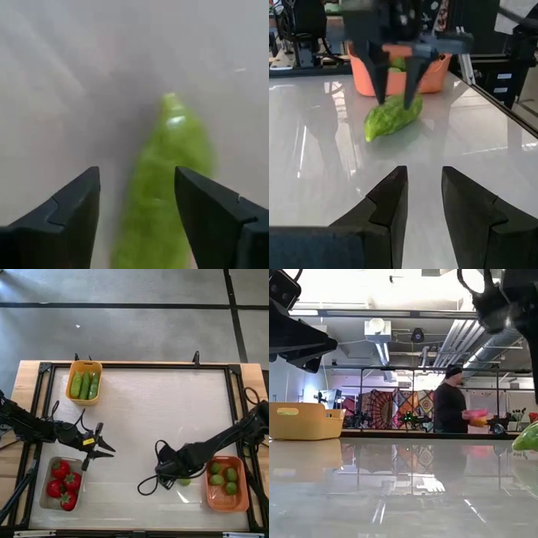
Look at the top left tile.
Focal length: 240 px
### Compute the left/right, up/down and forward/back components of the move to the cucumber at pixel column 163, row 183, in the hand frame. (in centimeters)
2 centimeters right, 3 centimeters down and 4 centimeters forward, gripper frame.

